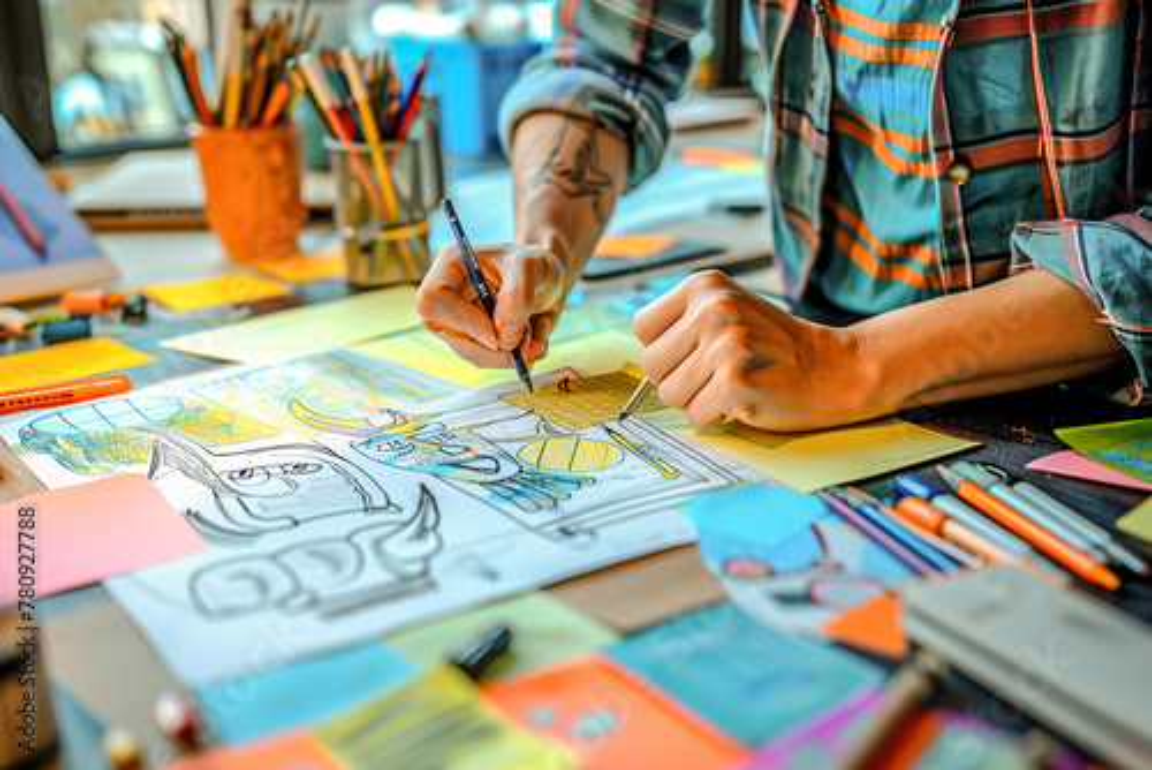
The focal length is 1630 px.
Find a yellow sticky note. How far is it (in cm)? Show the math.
Pixel: (821, 448)
Edges: (648, 418), (975, 446)
Span in pixels = √((975 - 648)² + (446 - 418)²) = 328 px
Real span ≈ 16.2 cm
Depth = focal length × real span / span in pixels = 1630 × 16.2 / 328 = 80.5 cm
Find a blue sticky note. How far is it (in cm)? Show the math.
Pixel: (743, 672)
Edges: (609, 648), (874, 685)
Span in pixels = √((874 - 609)² + (685 - 648)²) = 268 px
Real span ≈ 10.5 cm
Depth = focal length × real span / span in pixels = 1630 × 10.5 / 268 = 63.9 cm
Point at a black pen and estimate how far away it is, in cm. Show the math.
Pixel: (480, 284)
Edges: (443, 201), (531, 390)
Span in pixels = √((531 - 443)² + (390 - 201)²) = 208 px
Real span ≈ 11.4 cm
Depth = focal length × real span / span in pixels = 1630 × 11.4 / 208 = 89.3 cm
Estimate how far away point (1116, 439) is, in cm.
81.5
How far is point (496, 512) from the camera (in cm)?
74.6
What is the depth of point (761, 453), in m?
0.810
